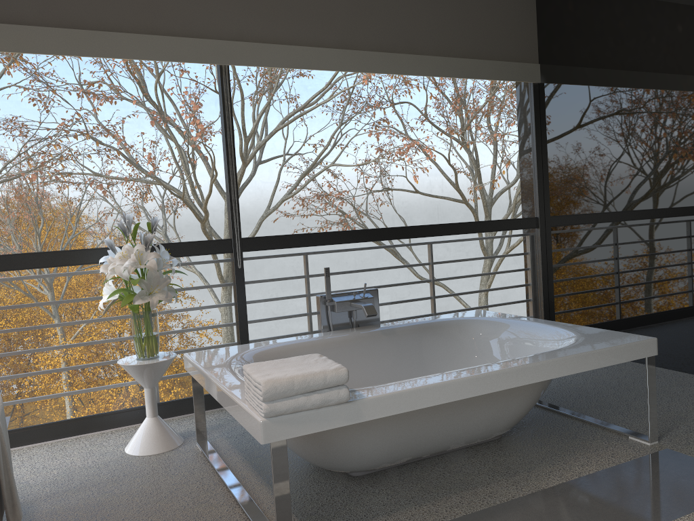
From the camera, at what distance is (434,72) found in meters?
4.48

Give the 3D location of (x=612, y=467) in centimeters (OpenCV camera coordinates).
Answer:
(116, 93, 263)

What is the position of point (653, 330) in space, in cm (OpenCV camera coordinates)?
(213, 53, 418)

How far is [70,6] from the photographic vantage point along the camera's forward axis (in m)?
3.42

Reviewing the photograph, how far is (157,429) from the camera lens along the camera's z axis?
3.20 meters

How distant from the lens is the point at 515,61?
483cm

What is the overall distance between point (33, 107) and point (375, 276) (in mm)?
3433

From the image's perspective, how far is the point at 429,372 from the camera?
139 inches

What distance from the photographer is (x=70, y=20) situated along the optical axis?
3.42m

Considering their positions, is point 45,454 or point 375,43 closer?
point 45,454

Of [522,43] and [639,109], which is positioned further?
[522,43]

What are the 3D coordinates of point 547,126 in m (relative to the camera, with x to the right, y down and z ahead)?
(1.64, -1.04, 4.91)

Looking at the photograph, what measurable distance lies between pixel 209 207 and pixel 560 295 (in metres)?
3.12

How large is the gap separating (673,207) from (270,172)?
3.30 meters

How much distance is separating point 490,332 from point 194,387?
1.72 metres

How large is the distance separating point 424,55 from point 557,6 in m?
1.20

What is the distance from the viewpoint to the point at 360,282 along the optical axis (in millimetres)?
5765

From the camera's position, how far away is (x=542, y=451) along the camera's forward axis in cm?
284

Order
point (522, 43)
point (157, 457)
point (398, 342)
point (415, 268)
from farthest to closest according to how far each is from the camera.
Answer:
1. point (415, 268)
2. point (522, 43)
3. point (398, 342)
4. point (157, 457)

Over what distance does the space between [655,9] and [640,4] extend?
0.43 feet

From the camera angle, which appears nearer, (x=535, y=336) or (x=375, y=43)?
(x=535, y=336)

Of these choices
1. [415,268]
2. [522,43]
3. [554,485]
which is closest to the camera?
[554,485]

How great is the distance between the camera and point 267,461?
2936 millimetres
